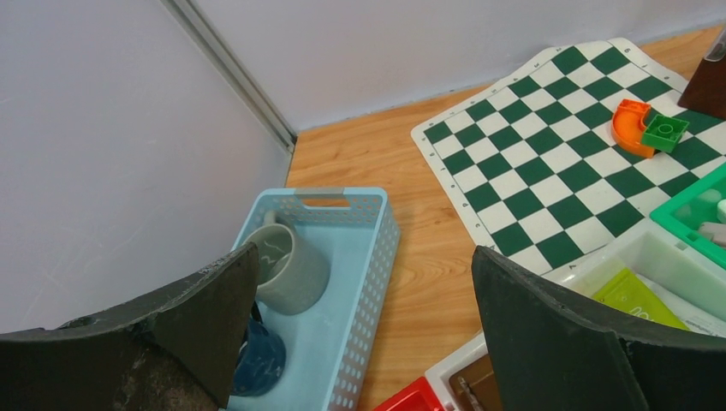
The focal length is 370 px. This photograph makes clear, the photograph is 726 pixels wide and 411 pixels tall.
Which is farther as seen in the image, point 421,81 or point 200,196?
point 421,81

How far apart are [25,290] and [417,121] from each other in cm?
53.7

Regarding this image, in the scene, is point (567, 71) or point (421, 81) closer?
point (567, 71)

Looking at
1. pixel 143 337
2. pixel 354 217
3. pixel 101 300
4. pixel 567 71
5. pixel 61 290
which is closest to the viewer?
pixel 143 337

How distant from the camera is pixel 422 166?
1.841 ft

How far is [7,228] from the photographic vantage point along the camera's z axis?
33.0cm

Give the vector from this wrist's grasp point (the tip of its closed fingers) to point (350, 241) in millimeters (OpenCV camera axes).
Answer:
(-26, 28, 379)

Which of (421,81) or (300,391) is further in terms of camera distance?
(421,81)

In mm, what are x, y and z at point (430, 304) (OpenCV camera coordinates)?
(72, 113, 437)

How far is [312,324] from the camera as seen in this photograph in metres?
0.479

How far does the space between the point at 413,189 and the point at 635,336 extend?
0.483 metres

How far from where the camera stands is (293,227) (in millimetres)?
554

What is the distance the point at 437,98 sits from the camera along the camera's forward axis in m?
0.635

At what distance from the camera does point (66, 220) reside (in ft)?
1.226

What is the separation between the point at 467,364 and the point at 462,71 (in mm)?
474

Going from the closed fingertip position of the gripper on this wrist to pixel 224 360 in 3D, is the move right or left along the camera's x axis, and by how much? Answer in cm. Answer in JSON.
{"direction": "left", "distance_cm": 4.2}

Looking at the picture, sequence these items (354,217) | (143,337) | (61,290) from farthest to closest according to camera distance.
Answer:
(354,217)
(61,290)
(143,337)

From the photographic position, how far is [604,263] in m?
0.321

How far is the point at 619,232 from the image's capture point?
397 millimetres

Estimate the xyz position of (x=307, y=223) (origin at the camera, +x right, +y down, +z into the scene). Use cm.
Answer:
(-9.5, 2.2, 56.8)

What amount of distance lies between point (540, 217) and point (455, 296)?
5.54 inches

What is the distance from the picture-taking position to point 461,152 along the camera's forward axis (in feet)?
1.784

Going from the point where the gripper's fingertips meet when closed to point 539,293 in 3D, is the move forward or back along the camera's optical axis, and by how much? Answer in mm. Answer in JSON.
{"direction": "back", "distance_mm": 55}

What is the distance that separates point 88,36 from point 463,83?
527 millimetres

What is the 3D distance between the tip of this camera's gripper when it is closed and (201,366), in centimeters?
7.3

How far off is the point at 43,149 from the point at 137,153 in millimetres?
100

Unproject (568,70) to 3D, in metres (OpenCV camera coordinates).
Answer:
(0.298, -0.207, 0.549)
